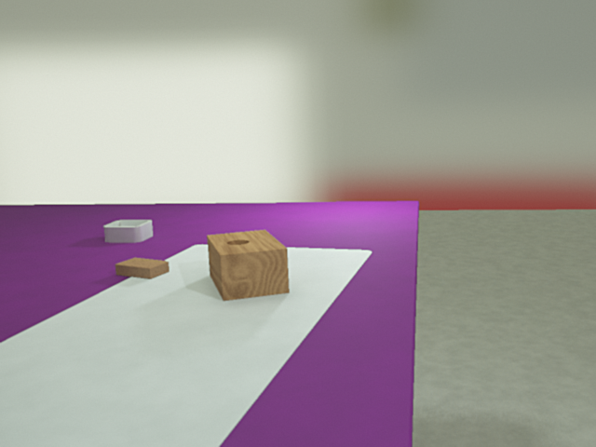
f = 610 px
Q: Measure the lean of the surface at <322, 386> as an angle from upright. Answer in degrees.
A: 90
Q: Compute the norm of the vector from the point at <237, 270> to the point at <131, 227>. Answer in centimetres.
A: 42.6
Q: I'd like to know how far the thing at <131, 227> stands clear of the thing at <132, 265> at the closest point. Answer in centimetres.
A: 19.3
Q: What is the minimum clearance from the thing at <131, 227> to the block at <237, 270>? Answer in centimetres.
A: 29.5
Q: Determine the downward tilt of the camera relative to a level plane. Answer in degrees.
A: 11
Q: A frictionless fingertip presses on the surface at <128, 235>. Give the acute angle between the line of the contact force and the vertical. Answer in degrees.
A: 90
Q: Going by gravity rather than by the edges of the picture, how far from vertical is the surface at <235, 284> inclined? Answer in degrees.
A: 0
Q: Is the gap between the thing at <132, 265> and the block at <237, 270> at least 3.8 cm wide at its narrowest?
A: yes
